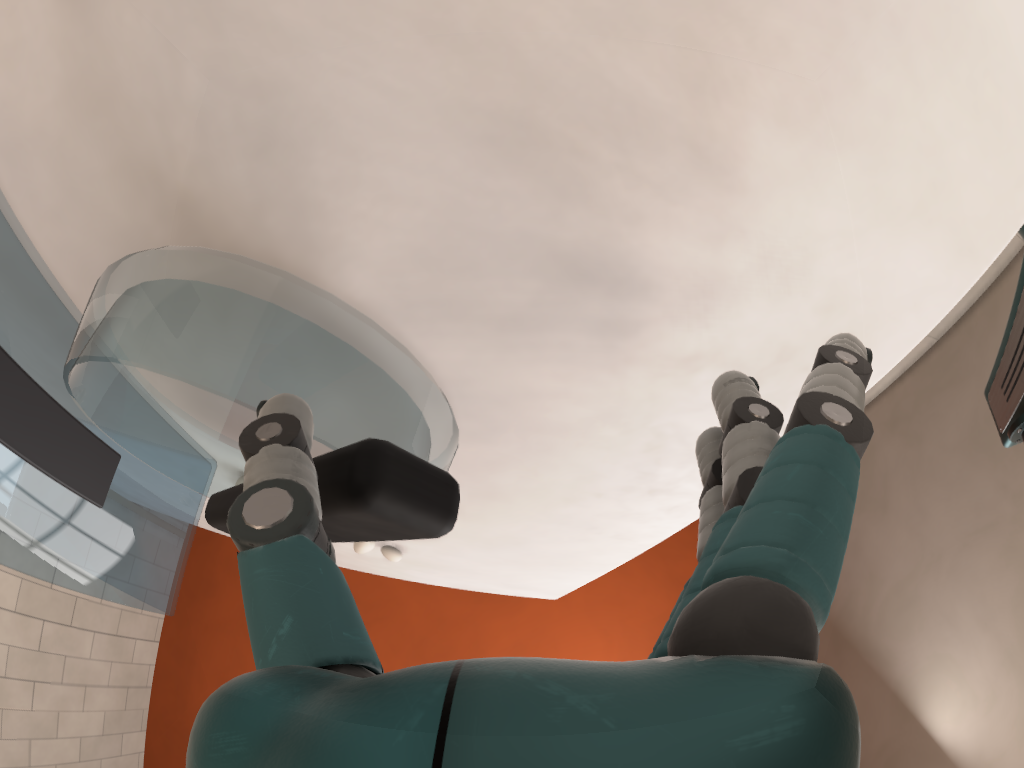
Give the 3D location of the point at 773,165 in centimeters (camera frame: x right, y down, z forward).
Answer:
(8.0, -6.7, 11.0)

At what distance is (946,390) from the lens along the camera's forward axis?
1114 millimetres

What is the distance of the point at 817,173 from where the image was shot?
108mm

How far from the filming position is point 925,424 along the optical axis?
3.964 ft

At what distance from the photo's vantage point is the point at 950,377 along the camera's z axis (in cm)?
109.7

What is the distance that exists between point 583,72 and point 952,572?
1.88 meters

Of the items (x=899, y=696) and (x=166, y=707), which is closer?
(x=899, y=696)

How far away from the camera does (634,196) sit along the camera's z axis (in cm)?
13.0

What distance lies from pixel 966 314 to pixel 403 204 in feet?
6.30

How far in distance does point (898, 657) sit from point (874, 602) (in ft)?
0.92

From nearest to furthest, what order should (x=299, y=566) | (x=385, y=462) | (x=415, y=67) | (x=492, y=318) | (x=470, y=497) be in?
(x=299, y=566), (x=415, y=67), (x=385, y=462), (x=492, y=318), (x=470, y=497)

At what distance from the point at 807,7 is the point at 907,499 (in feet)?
6.45

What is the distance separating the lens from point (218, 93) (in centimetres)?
10.2

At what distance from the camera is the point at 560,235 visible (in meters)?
0.15

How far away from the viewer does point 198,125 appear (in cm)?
11.1

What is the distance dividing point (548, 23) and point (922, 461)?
1.96 m

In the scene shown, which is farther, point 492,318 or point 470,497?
point 470,497

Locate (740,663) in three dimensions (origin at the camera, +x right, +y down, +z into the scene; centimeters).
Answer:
(2.2, 2.6, 3.3)

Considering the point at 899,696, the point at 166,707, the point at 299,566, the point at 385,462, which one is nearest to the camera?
the point at 299,566

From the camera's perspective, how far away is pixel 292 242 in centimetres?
15.8

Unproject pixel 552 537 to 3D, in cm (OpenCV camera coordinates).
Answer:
(4.5, 17.1, 47.9)

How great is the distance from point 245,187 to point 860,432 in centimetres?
19.5

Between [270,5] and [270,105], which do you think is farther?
[270,105]
